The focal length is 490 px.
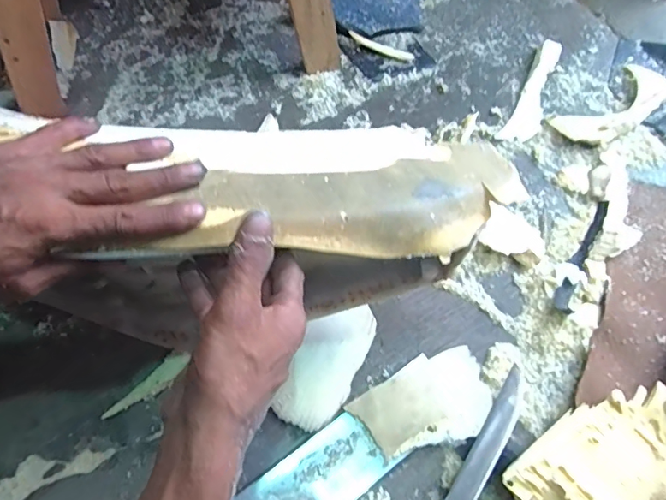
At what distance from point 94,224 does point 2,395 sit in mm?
361

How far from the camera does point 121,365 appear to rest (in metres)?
0.54

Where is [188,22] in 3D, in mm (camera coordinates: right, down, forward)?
(-235, -370, 804)

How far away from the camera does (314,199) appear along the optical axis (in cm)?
35.5

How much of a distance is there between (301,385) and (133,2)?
68.8cm

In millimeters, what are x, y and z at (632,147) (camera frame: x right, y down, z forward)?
(428, -146, 708)

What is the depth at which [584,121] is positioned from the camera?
716 millimetres

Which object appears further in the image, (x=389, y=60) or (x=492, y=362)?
(x=389, y=60)

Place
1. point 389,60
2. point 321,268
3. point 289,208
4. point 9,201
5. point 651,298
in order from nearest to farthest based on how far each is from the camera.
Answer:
1. point 9,201
2. point 289,208
3. point 321,268
4. point 651,298
5. point 389,60

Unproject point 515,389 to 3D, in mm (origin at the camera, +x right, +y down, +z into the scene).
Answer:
(199, 153, 539)

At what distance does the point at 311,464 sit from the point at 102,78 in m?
0.62

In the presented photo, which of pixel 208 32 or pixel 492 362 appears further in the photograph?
pixel 208 32

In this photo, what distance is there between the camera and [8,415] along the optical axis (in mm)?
520

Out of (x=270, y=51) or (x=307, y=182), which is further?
(x=270, y=51)

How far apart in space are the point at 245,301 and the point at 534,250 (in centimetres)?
45.9

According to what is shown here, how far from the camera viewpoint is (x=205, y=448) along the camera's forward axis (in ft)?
0.85

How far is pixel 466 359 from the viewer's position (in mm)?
552

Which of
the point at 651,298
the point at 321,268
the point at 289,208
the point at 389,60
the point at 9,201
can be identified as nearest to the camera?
the point at 9,201

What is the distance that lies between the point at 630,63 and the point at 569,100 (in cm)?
13.0

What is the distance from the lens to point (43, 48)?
0.61 meters

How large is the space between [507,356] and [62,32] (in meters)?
0.79

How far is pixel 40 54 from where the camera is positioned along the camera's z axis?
61.1 cm

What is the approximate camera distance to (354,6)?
809mm
